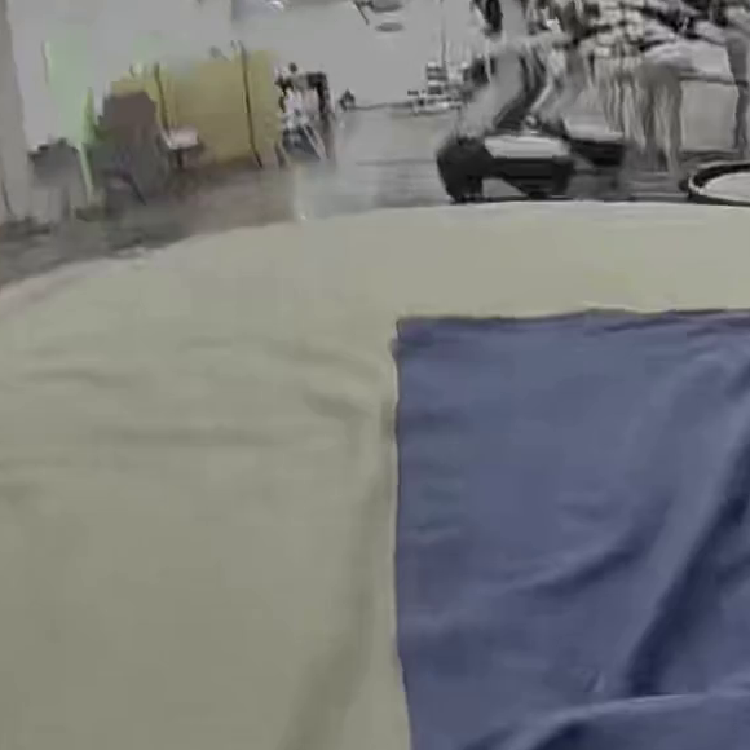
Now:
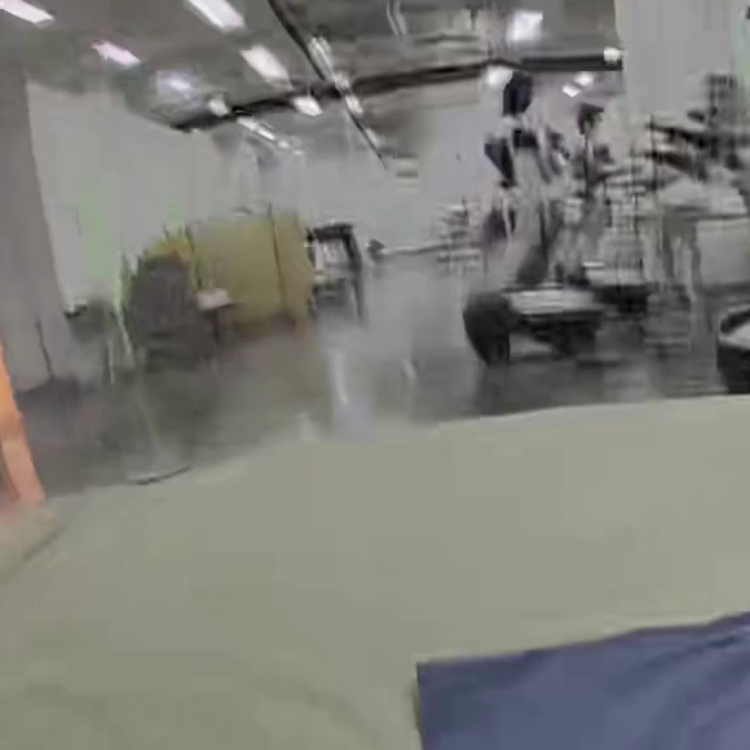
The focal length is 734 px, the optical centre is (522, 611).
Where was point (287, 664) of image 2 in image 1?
[277, 334]
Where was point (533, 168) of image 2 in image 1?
[520, 19]
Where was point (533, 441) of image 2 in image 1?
[507, 218]
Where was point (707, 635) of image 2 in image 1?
[663, 317]
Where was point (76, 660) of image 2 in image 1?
[71, 355]
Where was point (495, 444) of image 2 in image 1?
[471, 218]
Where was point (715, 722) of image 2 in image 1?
[667, 356]
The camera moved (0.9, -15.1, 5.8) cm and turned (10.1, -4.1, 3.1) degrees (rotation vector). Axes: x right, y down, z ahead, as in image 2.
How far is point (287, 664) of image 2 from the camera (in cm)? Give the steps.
Match in image 1: (277, 334)
Lens distortion: too large to triangulate
Estimated depth ≈ 52.5 cm
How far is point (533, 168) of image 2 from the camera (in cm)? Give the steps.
Match in image 1: (520, 19)
Lens distortion: too large to triangulate
Estimated depth ≈ 326.6 cm
